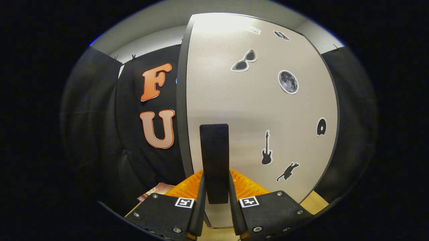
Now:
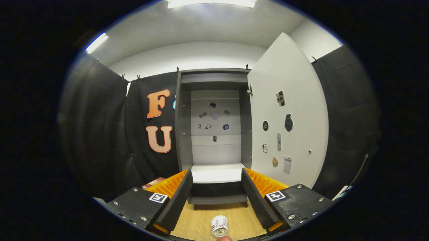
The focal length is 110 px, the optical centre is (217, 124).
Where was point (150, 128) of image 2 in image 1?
[145, 114]
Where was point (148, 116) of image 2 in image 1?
[142, 99]
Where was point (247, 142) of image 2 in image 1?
hidden
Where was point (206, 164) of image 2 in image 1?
hidden
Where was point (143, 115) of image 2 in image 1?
[136, 98]
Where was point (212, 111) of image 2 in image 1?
hidden
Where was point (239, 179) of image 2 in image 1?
hidden
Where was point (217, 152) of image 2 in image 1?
hidden
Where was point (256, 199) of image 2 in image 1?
on the gripper
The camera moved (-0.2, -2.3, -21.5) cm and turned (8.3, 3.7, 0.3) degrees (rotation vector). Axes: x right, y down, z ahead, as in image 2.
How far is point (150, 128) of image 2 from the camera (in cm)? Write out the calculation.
In image 1: (145, 114)
Lens distortion: too large to triangulate
Depth by eye ≈ 90.6 cm
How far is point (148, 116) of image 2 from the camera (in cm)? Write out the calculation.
In image 1: (142, 99)
Lens distortion: too large to triangulate
Depth by eye ≈ 89.9 cm
